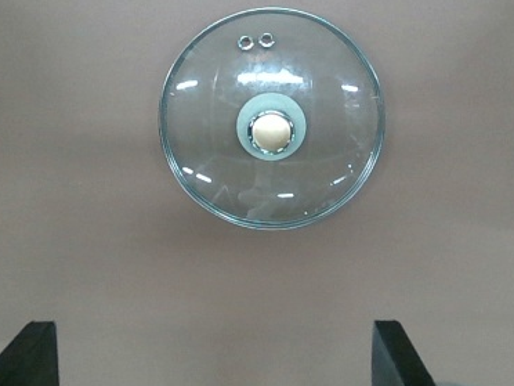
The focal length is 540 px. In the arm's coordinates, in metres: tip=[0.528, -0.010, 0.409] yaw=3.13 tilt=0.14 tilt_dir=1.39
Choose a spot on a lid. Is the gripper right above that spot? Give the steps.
Lid: at (271, 104)
Going straight down, the gripper lands at: (248, 104)
Gap right in the picture ≈ 0.023 m
Gap up in the picture ≈ 0.000 m
Picture right, in the arm's axes = (cos(yaw), sin(yaw)) = (cos(3.13), sin(3.13)) = (-1.000, 0.012)
Picture up, in the arm's axes = (-sin(yaw), cos(yaw)) = (-0.012, -1.000)
Move = gap right × picture right + gap up × picture up = 0.023 × (-1.000, 0.012) + 0.000 × (-0.012, -1.000) = (-0.023, 0.000) m
Goal = tip + move = (0.528, -0.010) + (-0.023, 0.000) = (0.505, -0.010) m
Length of the move = √((-0.023)² + 0.000²) = 0.023 m
Lined up (within 0.02 m)? 0.023 ≥ 0.02, so no
